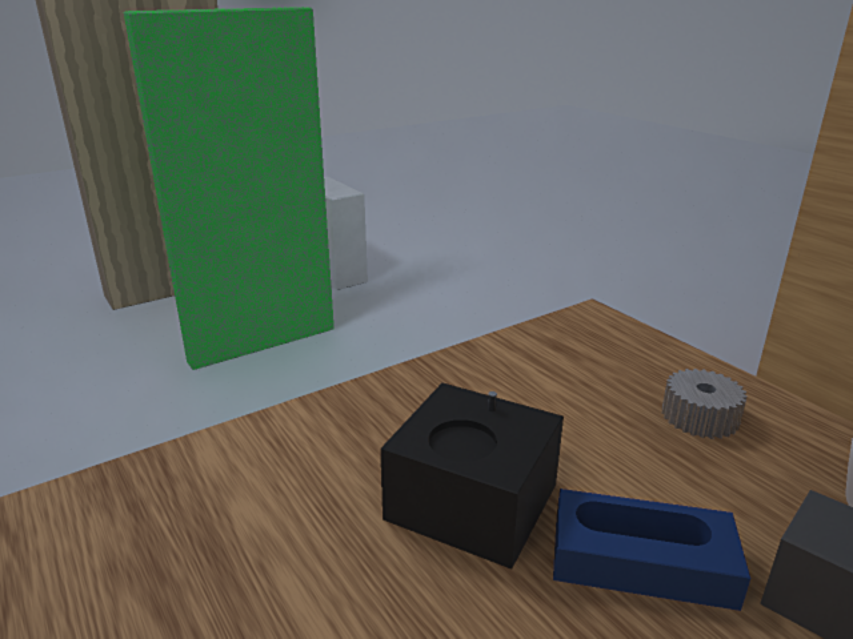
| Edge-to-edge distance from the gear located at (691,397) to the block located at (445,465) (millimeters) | 93 |
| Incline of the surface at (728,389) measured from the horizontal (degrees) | 0 |
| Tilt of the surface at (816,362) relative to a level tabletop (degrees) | 90 |
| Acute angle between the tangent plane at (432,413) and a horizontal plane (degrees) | 0 |
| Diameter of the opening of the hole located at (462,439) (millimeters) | 32 |
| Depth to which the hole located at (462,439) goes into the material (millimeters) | 4 |
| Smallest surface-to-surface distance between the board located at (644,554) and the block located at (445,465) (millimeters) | 8 |
